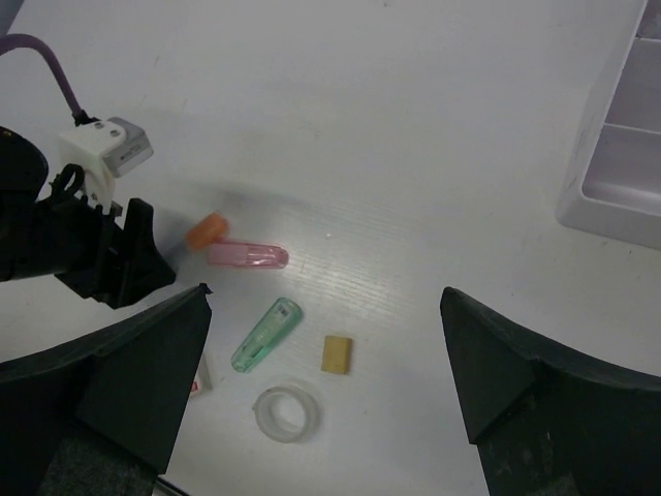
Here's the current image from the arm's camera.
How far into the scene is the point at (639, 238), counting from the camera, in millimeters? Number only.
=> 320
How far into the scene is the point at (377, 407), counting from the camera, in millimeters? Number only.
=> 356
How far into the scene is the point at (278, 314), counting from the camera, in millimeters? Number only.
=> 388
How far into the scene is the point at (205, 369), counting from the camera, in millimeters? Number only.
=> 403
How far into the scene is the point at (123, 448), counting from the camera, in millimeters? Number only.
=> 92
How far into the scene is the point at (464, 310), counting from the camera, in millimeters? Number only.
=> 122
